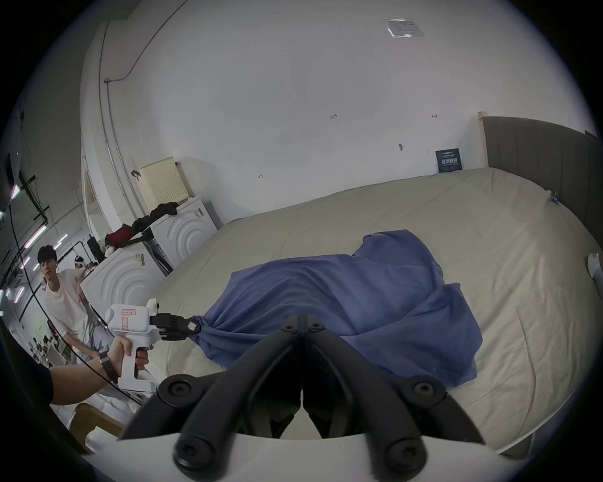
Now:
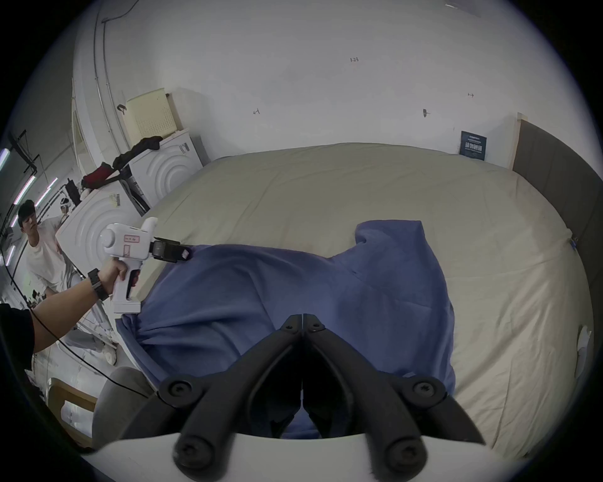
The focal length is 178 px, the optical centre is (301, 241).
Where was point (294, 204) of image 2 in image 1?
[311, 248]
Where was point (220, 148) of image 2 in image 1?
[231, 212]
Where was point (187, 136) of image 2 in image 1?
[200, 202]
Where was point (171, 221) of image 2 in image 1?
[202, 276]
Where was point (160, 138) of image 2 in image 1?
[176, 204]
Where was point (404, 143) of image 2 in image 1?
[390, 178]
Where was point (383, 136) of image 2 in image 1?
[371, 177]
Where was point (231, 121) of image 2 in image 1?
[239, 186]
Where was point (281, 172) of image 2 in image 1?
[293, 226]
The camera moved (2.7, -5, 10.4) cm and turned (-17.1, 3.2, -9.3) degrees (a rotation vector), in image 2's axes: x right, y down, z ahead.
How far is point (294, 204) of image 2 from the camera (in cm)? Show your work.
Match in image 1: (311, 248)
Lens distortion: small
Without the rotation = (311, 248) rotated by (17.1, -3.2, 9.3) degrees = (304, 195)
Shift in x = 304 - 294 = 10 px
Pixels from centre = 304 - 301 = 3 px
Depth = (focal length × move right - pixels from centre × move ahead) / shift = (178 × 2.7 - 3 × 10.4) / 10 = (480.6 - 31.2) / 10 = 449.4 / 10 = 44.9 cm
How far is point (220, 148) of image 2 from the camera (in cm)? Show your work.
Match in image 1: (231, 212)
Lens distortion: too large to triangulate
Depth ≈ 120.9 cm
